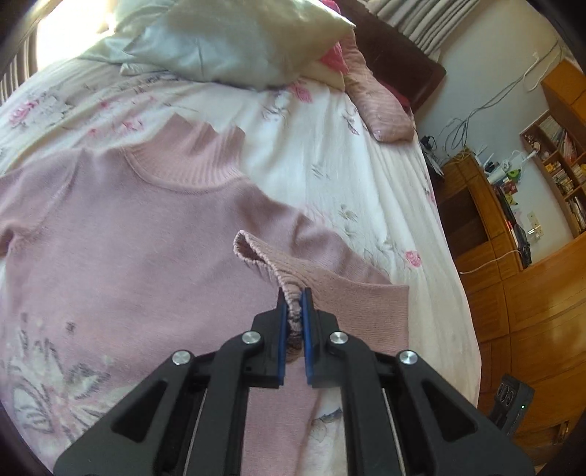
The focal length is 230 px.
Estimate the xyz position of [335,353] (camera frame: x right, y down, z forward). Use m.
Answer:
(0.015, 0.041, 0.073)

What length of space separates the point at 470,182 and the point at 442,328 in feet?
5.49

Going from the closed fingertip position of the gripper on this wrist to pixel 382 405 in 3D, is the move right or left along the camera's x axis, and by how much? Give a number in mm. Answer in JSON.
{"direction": "right", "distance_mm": 24}

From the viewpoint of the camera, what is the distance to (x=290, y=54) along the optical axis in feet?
1.33

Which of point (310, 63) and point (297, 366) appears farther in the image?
point (310, 63)

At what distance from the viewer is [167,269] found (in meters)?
0.21

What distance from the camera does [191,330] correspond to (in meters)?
0.20

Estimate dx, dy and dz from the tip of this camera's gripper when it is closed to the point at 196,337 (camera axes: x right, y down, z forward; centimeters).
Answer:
(-9.8, 6.2, 6.4)

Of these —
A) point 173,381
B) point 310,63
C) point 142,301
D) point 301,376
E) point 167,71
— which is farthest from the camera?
point 310,63

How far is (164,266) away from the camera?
209mm

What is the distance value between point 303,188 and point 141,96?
0.36m

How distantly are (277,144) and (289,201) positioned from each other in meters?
0.13

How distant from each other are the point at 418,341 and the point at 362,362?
0.38m

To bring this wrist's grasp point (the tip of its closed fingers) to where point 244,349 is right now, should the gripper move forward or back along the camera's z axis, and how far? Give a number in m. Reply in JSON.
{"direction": "back", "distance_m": 0.060}

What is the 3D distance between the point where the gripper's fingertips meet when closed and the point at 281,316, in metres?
0.04

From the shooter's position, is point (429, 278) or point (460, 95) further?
point (460, 95)

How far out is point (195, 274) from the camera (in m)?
0.22

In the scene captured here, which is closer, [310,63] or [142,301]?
[142,301]

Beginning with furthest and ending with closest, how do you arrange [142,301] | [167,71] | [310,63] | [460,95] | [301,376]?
[460,95] → [310,63] → [167,71] → [301,376] → [142,301]

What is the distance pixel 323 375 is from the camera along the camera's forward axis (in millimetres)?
66

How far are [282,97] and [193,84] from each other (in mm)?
212

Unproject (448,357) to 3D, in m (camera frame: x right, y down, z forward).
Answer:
(0.343, 0.262, 0.362)

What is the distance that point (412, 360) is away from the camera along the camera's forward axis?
2.43 inches

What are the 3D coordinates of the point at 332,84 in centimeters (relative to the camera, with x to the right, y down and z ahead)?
(12.9, -52.8, 61.8)

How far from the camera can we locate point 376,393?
5.0 centimetres

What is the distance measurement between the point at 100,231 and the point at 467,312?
0.80 m

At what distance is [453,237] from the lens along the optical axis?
6.387 feet
